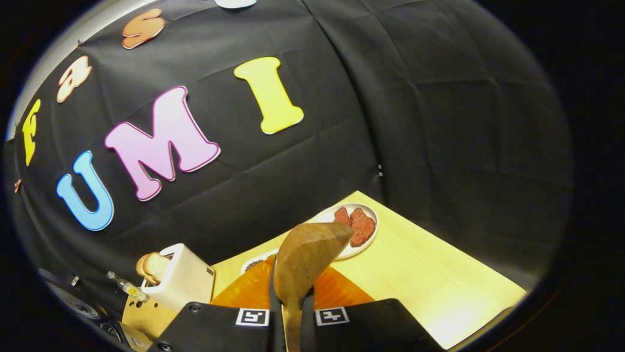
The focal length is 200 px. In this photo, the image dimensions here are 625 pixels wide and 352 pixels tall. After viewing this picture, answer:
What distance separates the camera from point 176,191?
516 millimetres

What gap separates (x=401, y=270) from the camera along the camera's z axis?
1.042ft

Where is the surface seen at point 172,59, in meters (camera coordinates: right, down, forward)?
(-0.470, -0.465, 0.410)

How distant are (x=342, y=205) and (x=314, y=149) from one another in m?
0.280

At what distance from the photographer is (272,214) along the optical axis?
68.9 cm

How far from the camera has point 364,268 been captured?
36.2 cm

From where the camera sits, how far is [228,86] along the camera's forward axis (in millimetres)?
532

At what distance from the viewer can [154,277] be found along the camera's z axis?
0.891 feet

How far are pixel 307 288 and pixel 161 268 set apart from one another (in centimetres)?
47.4

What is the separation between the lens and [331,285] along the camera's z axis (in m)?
0.092

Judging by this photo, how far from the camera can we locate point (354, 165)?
0.823 m

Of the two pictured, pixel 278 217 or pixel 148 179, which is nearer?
pixel 148 179

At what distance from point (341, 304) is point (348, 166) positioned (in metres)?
0.758

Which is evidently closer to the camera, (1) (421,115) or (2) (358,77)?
(1) (421,115)

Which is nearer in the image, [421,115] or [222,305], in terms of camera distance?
[222,305]

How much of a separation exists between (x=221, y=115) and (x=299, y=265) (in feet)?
1.995

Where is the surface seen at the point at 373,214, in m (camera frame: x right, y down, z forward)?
(0.159, 0.111, 0.468)

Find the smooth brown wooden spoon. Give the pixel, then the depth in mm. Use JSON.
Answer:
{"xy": [303, 258], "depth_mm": 80}
